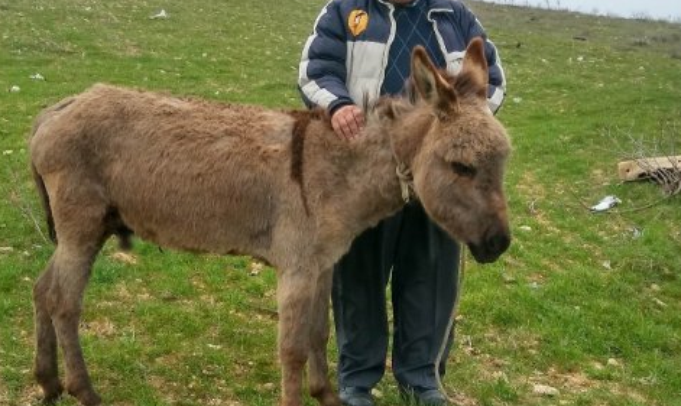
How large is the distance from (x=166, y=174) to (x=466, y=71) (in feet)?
5.78

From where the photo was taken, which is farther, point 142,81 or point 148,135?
point 142,81

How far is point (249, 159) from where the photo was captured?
15.0 feet

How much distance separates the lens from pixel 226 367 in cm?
566

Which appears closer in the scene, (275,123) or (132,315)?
(275,123)

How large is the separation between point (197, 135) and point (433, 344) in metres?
2.03

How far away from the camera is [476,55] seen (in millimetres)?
4387

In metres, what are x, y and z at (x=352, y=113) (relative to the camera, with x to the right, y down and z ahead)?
(0.06, -0.49, 4.45)

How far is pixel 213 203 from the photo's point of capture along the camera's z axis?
4582 millimetres

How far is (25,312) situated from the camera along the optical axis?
6.27m

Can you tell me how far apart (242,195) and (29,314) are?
2644 millimetres

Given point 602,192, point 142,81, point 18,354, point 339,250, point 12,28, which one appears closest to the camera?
point 339,250

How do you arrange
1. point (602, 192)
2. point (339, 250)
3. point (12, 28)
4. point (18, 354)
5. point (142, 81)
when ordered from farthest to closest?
point (12, 28), point (142, 81), point (602, 192), point (18, 354), point (339, 250)

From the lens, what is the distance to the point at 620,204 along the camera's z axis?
34.4ft

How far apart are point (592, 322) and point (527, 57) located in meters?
17.3

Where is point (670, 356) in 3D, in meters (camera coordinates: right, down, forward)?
(2.63, 1.22, 6.48)

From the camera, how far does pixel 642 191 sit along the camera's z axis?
1086 cm

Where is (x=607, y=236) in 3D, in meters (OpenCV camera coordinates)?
(3.10, 0.38, 9.38)

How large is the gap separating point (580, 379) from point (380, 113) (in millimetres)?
2761

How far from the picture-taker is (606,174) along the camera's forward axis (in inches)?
463

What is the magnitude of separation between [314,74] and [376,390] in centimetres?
218

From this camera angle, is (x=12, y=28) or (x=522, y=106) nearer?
(x=522, y=106)

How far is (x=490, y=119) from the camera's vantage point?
4.20 meters
